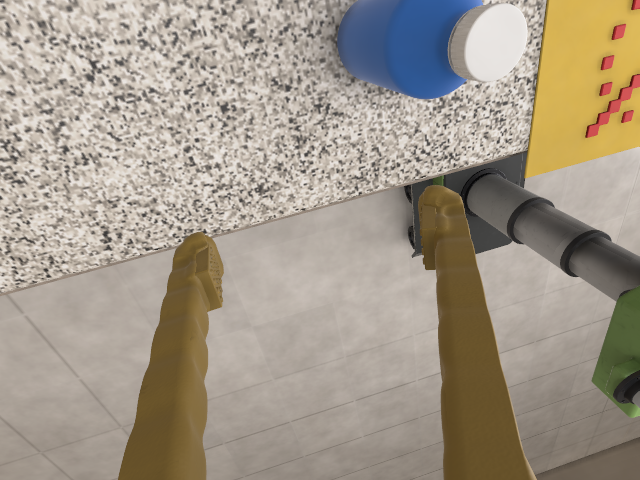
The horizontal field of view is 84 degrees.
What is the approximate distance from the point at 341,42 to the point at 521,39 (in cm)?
20.5

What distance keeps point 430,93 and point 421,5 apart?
6.1cm

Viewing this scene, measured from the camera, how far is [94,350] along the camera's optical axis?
5.343 ft

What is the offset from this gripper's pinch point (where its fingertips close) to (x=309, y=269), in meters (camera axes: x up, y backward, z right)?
(-0.142, -1.496, -0.048)

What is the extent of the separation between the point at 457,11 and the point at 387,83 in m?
0.078

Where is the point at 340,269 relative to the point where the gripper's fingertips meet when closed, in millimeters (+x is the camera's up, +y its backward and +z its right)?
(-146, -1535, 100)

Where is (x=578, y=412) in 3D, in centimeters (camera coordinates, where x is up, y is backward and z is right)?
(-145.5, -300.0, 218.1)

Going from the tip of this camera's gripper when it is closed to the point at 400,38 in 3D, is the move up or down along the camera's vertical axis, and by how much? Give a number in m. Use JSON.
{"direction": "up", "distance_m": 0.142}

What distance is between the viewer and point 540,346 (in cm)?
239.7

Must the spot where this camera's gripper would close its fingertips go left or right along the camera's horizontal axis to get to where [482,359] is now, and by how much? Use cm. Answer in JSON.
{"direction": "right", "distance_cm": 3.5}

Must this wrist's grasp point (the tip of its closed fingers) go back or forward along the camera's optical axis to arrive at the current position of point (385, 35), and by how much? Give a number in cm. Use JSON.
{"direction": "forward", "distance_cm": 9.4}

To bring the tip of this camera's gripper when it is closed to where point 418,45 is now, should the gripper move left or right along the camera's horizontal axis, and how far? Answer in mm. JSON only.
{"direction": "right", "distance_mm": 71}

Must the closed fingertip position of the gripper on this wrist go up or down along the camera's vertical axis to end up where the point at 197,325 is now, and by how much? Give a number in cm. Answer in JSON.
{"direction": "down", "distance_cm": 3.1}

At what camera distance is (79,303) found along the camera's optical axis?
1.496 metres

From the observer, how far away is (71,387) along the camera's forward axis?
1704mm

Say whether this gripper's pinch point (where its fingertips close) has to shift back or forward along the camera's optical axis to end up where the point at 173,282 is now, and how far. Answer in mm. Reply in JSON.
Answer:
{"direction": "back", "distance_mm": 37}

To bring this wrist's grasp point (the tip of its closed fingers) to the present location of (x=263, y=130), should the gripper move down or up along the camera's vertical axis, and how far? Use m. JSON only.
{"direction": "up", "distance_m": 0.126}

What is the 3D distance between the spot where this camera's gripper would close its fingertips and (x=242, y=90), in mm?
289

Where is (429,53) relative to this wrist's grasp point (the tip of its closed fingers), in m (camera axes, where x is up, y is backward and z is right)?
(0.126, -0.075, 0.078)

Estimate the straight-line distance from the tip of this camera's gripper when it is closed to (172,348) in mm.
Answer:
91
